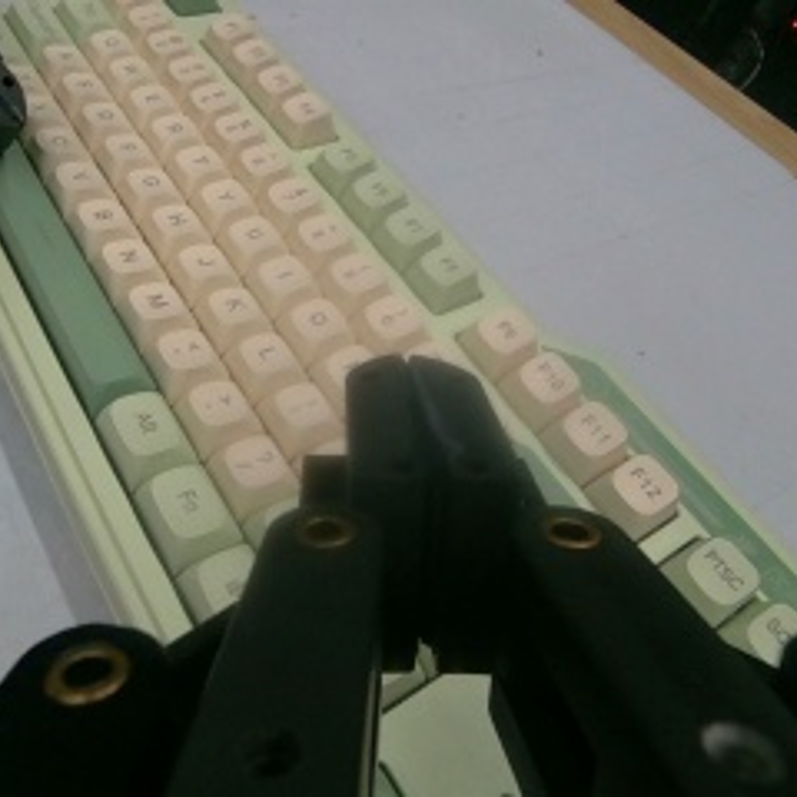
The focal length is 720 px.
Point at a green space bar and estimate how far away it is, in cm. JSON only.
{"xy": [97, 353], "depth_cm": 18.4}
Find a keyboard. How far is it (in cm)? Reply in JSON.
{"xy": [204, 257], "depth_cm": 21.0}
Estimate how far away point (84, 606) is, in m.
0.172
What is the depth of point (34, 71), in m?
0.251
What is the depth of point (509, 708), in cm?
7.5
